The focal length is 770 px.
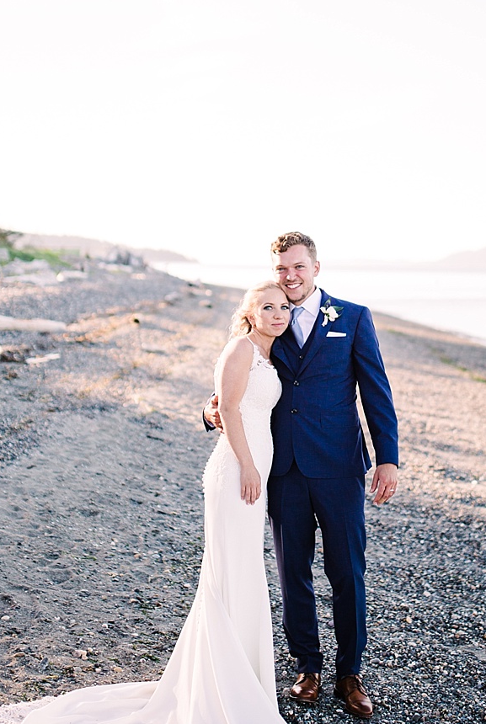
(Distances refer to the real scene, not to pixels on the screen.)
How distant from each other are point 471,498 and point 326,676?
14.2ft

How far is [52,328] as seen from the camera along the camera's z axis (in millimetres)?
16419

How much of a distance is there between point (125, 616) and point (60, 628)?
440mm

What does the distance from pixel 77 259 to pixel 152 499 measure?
37795 millimetres

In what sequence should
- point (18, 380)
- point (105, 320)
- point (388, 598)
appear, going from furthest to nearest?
1. point (105, 320)
2. point (18, 380)
3. point (388, 598)

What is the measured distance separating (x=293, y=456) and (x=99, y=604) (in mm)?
2029

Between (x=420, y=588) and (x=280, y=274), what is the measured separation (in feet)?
10.4

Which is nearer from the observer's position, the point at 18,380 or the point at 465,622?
the point at 465,622

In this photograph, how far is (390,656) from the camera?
497cm

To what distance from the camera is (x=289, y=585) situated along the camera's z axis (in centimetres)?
443

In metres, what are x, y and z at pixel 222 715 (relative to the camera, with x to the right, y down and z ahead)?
(-0.08, 1.60, 3.77)

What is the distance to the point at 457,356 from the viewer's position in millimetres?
22067

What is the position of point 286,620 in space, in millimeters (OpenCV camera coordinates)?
(255, 1431, 4500)

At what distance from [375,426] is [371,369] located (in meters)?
0.32

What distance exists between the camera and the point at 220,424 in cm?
415

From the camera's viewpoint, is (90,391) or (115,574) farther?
(90,391)

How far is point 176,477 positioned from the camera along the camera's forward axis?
334 inches

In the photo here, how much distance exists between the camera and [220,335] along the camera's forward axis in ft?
69.1

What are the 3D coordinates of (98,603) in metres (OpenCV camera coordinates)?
(-0.95, 1.58, 5.44)

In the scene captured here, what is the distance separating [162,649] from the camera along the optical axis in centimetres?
489

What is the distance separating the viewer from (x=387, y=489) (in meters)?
4.20

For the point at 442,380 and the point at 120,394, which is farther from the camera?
the point at 442,380

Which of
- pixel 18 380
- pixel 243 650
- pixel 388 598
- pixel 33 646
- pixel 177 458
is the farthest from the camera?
pixel 18 380
